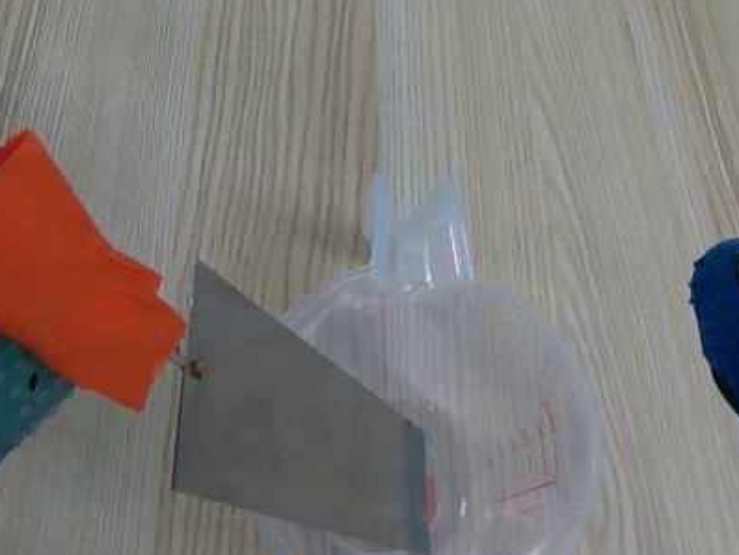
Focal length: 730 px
1. the spot at (371,278) or the spot at (183,56) nearer to camera
A) the spot at (371,278) B) the spot at (183,56)
A) the spot at (371,278)
2. What depth would a depth sensor at the camera report for the spot at (157,529)?
A) 7 cm B) 25 cm C) 48 cm D) 13 cm
B) 25 cm
3. Please estimate how far the spot at (183,56) lies from the spot at (738,162).
A) 27 cm B) 17 cm
A) 27 cm
4. Give the depth of the spot at (533,168) relative to the camera.
A) 33 cm B) 19 cm
A) 33 cm
5. How far away from the viewer does the spot at (557,209) sit?
A) 117 cm B) 32 cm C) 61 cm
B) 32 cm
6. Find the real distance, not the image one, between the spot at (332,133) and the spot at (557,209).
A) 21 cm B) 11 cm C) 42 cm
B) 11 cm
7. I'd like the distance from the camera to the spot at (738,162).
A) 67 cm B) 35 cm
B) 35 cm
